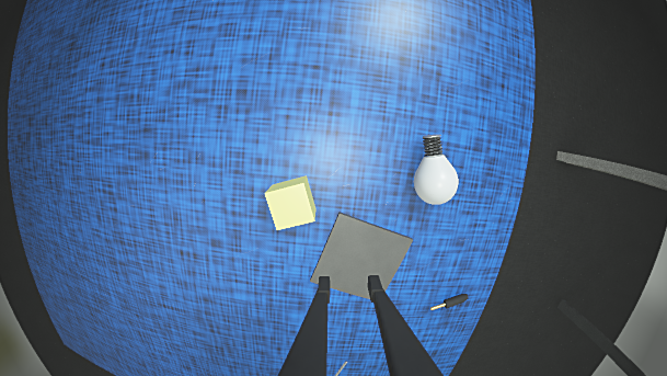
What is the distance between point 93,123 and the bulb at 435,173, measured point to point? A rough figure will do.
It's about 14 in.
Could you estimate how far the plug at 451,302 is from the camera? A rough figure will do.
10 in from the camera.
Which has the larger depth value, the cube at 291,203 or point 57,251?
Point 57,251 is further away.
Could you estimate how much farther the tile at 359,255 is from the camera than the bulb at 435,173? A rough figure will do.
I'd say 2 in.
